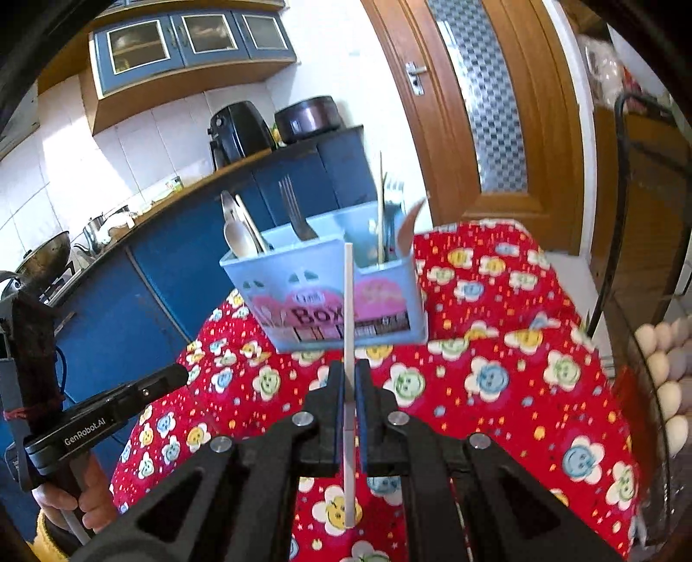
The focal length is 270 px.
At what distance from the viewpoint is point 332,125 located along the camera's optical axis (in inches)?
42.46

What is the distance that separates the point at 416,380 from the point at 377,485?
9.7cm

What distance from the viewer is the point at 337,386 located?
0.317ft

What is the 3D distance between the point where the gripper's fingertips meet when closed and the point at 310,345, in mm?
171

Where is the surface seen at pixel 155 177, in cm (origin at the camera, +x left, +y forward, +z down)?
(85.3, 85.4, -54.8)

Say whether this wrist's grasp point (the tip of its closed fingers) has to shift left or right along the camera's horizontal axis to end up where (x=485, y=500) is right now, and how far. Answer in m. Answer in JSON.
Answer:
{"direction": "right", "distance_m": 0.031}

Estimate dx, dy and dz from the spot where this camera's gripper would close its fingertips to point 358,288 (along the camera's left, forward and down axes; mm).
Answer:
(-9, 103, -46)

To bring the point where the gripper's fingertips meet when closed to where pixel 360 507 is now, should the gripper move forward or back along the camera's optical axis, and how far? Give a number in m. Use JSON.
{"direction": "forward", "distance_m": 0.022}

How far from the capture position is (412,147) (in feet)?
3.861

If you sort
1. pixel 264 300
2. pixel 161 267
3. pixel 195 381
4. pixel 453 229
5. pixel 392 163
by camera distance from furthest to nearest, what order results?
pixel 392 163 > pixel 161 267 > pixel 453 229 > pixel 195 381 > pixel 264 300

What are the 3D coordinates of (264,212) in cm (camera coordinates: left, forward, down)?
(27.9, 82.7, -29.4)

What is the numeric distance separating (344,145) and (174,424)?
1.295m

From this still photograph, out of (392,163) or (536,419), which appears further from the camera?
(392,163)

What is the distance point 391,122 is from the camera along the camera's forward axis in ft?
3.703

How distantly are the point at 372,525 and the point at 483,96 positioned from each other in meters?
1.405

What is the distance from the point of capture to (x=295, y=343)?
0.988 feet

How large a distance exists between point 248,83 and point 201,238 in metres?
1.235

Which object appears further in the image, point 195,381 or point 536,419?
point 195,381

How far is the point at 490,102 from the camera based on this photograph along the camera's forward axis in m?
0.813

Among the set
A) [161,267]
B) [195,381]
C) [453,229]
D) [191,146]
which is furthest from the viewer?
[191,146]

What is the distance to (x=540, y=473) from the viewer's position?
11.6cm

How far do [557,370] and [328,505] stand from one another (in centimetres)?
22.1

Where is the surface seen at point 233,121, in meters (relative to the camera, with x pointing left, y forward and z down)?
(0.452, 0.810, -0.715)

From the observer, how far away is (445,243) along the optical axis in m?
0.393

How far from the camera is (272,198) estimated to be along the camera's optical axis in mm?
849

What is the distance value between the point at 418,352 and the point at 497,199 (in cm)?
124.2

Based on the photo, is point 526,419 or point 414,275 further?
point 414,275
